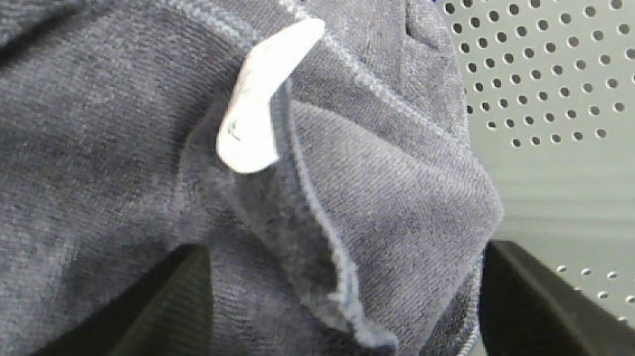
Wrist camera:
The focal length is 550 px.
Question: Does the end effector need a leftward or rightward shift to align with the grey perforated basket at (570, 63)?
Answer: The answer is right.

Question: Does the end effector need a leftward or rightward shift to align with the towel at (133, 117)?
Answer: The answer is left.

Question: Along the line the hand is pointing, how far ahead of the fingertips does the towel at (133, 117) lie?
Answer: 2.8 centimetres ahead.

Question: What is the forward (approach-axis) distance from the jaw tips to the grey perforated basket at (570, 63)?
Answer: Estimated 12.9 centimetres.

